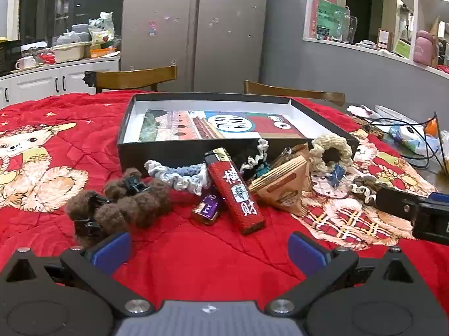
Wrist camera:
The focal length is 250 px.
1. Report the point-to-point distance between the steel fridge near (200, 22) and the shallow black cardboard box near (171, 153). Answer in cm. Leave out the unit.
138.9
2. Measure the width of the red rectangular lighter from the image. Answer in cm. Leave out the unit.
2.3
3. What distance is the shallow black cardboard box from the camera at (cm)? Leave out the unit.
25.6
